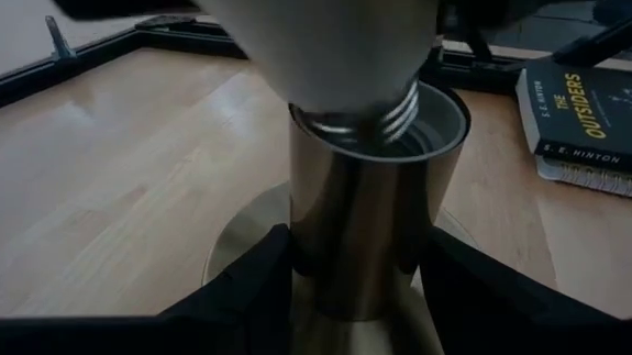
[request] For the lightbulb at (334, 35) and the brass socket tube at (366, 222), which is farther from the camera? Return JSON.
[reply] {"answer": "brass socket tube"}
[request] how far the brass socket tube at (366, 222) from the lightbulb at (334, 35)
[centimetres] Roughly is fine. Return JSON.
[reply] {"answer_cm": 4}
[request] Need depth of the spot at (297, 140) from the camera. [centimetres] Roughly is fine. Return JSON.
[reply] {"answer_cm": 8}
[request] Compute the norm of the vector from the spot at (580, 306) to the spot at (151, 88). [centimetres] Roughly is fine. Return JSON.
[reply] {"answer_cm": 43}
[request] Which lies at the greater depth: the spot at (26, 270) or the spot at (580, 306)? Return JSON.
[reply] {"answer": "spot at (26, 270)"}
